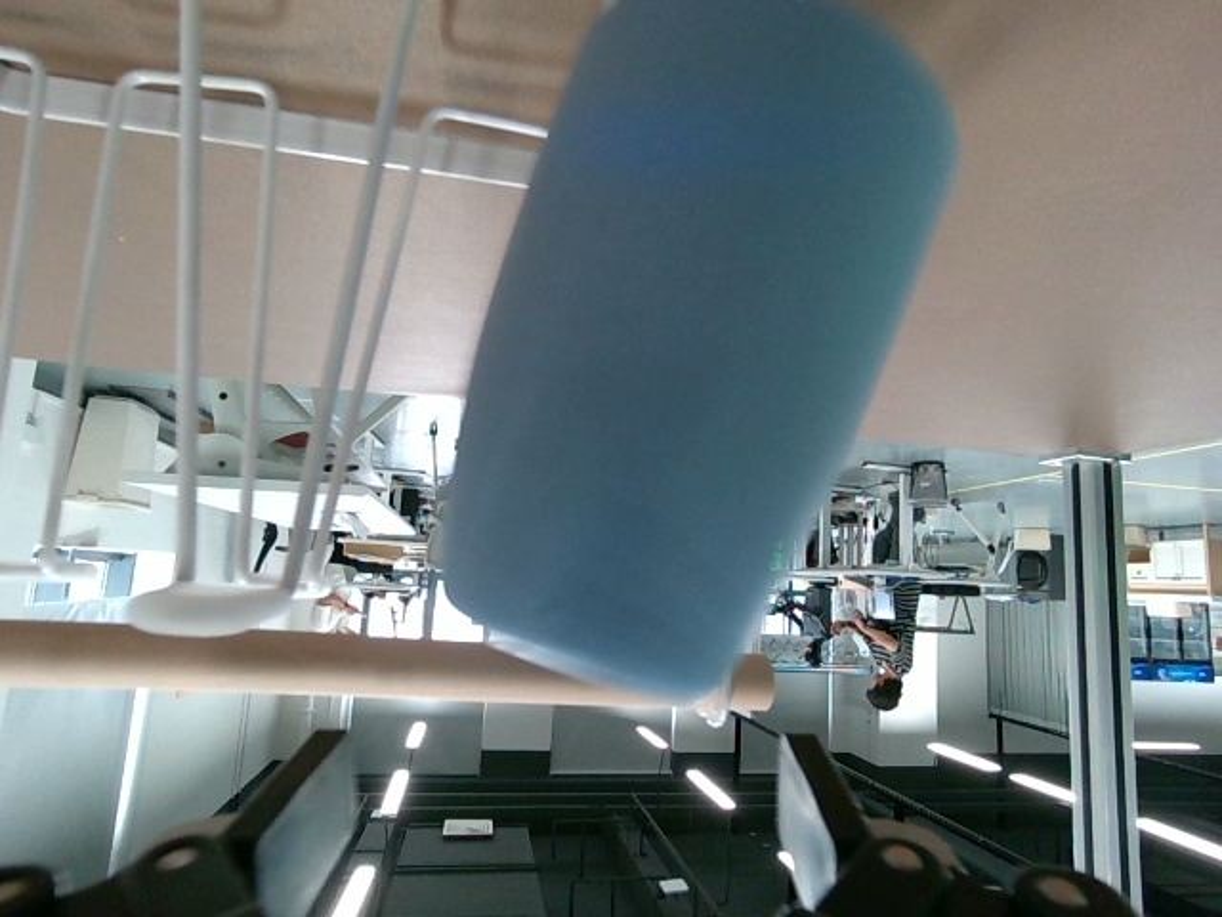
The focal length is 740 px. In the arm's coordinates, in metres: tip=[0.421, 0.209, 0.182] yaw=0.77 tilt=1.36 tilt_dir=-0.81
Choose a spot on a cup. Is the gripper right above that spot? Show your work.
Cup: pixel (695, 344)
Spot straight below the gripper: (573, 695)
Gap right in the picture ~ 0.021 m
Gap up in the picture ~ 0.043 m
Picture right, in the arm's axes = (cos(yaw), sin(yaw)) = (cos(0.77), sin(0.77)) = (0.718, 0.696)
Picture up, in the arm's axes = (-sin(yaw), cos(yaw)) = (-0.696, 0.718)
Move = gap right * picture right + gap up * picture up = 0.021 * (0.718, 0.696) + 0.043 * (-0.696, 0.718) = (-0.015, 0.045) m
Target = tip + move = (0.421, 0.209) + (-0.015, 0.045) = (0.406, 0.254) m
Length of the move = sqrt((-0.015)**2 + 0.045**2) = 0.047 m
Lined up (within 0.02 m)? 0.047 >= 0.02, so no
